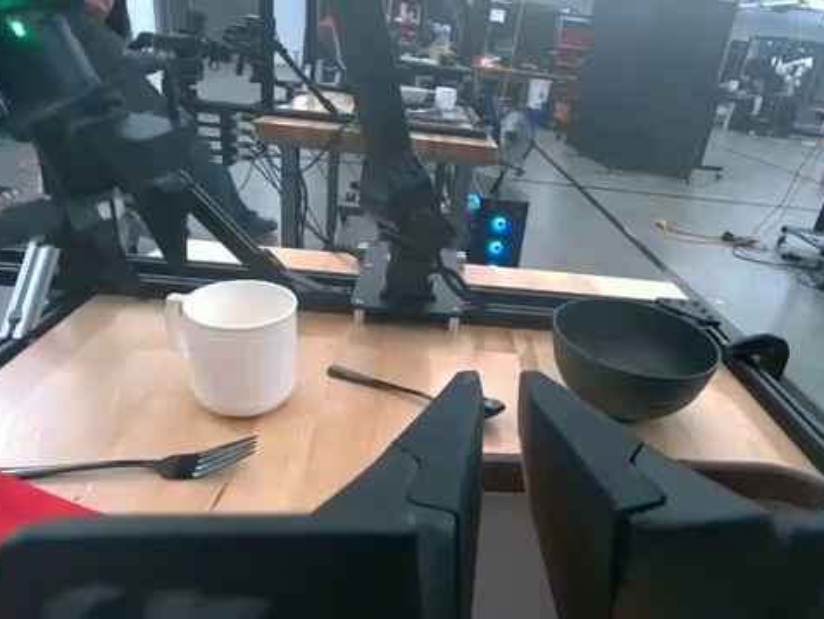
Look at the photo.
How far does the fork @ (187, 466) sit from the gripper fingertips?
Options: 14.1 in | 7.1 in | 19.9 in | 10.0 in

14.1 in

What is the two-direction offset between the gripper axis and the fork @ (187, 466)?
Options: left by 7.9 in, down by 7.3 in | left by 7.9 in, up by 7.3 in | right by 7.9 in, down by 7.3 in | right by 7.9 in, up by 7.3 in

left by 7.9 in, down by 7.3 in

